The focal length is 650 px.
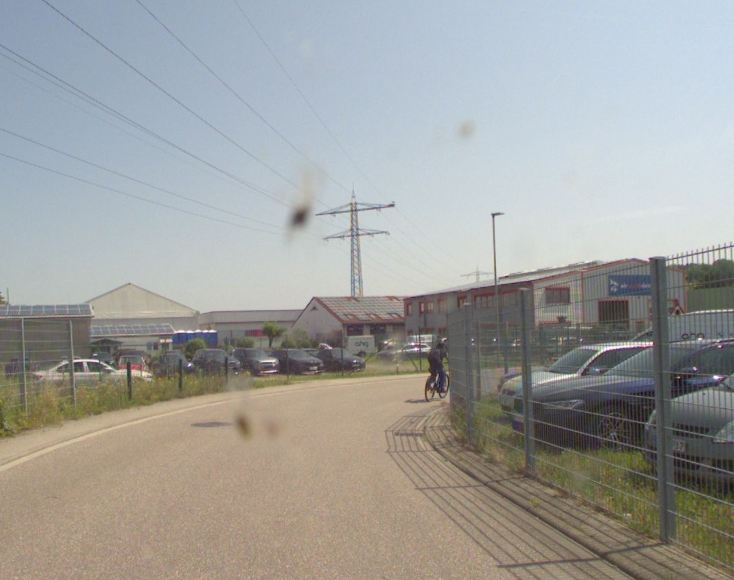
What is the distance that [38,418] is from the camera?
462 inches

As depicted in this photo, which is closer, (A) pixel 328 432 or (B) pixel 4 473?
(B) pixel 4 473

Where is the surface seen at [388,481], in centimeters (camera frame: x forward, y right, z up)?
(733, 20, -214)

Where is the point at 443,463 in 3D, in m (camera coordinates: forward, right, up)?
(8.65, 0.94, -2.25)

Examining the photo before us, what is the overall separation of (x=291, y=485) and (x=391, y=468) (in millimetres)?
1569

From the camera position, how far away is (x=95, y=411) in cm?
1376

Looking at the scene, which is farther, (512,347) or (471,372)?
(471,372)

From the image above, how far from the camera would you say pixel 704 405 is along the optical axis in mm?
4723

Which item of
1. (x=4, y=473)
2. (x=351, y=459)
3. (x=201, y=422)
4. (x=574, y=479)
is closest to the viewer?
(x=574, y=479)

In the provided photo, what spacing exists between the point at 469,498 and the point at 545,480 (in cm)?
97

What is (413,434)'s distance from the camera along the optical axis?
11674 mm

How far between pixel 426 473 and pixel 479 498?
4.15 ft

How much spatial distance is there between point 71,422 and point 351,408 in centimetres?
657

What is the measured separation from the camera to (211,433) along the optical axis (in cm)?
1125

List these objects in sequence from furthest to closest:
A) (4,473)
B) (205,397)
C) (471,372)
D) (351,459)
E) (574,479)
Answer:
1. (205,397)
2. (471,372)
3. (351,459)
4. (4,473)
5. (574,479)

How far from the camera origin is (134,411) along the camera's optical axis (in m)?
14.4

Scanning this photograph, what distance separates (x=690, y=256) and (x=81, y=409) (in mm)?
12239

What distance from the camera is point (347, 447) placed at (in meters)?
9.76

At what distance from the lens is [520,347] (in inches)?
303

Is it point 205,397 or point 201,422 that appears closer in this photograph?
point 201,422

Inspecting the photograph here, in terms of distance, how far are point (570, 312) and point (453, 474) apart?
2.58 metres

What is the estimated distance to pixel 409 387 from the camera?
2273cm

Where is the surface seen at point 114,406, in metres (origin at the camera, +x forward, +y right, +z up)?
(14.63, -6.05, -2.72)
